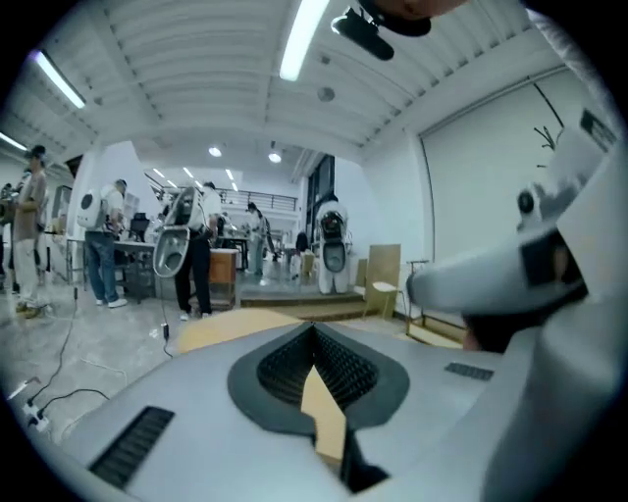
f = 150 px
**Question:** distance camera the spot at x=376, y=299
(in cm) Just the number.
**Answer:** 214

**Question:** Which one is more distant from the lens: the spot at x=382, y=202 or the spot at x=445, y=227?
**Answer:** spot at x=382, y=202

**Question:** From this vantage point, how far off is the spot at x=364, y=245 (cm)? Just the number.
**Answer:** 261

